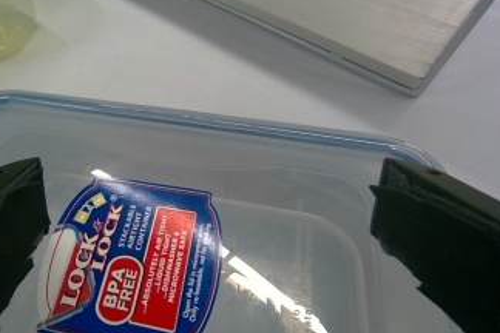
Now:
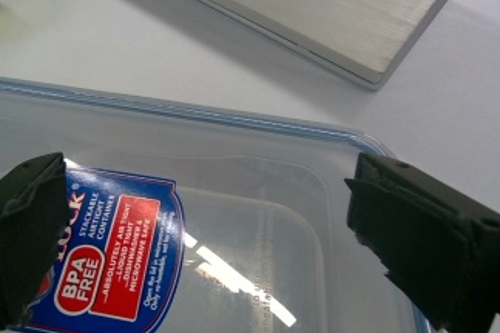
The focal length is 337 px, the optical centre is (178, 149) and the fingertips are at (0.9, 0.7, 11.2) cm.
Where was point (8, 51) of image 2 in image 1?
[46, 67]
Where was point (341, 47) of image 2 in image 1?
[377, 52]
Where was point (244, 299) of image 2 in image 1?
[284, 313]
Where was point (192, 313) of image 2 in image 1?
[228, 326]
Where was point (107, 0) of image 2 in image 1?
[136, 14]
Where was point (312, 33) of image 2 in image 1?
[345, 39]
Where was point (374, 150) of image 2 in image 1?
[416, 159]
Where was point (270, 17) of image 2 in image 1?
[301, 25]
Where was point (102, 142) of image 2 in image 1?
[135, 153]
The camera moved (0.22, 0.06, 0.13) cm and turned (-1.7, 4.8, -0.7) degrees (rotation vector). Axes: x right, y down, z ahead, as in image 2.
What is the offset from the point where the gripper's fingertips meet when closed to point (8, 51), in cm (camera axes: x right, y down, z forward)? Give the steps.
Same point in image 1: (46, 67)
Lens distortion: small
Corrected for the turn = (46, 67) rotated by (1.7, -4.8, 0.7) degrees = (12, 51)
Parallax in x = 12 - 8 = 4 px, too small to triangulate
Estimated depth ≈ 25.2 cm
Right of the camera = (x - centre x) × depth / focal length = (8 - 178) × 25.2 / 337 = -12.7 cm
Down from the camera = (y - centre y) × depth / focal length = (51 - 149) × 25.2 / 337 = -7.3 cm
From the fingertips = (right, down, depth) - fingertips = (-12.7, -7.3, 25.2) - (0.9, 0.7, 11.2) = (-13.6, -8.0, 14.0) cm
Between the fingers? no
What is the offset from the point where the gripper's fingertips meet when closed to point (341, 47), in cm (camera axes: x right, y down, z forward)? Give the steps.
Same point in image 1: (377, 52)
Lens distortion: small
Corrected for the turn = (377, 52) rotated by (1.7, -4.8, 0.7) degrees = (343, 48)
Parallax in x = 343 - 341 = 2 px, too small to triangulate
Estimated depth ≈ 24.1 cm
Right of the camera ≈ 11.8 cm
Down from the camera ≈ -7.4 cm
From the fingertips = (right, down, depth) - fingertips = (11.8, -7.4, 24.1) - (0.9, 0.7, 11.2) = (10.9, -8.1, 12.9) cm
Between the fingers? no
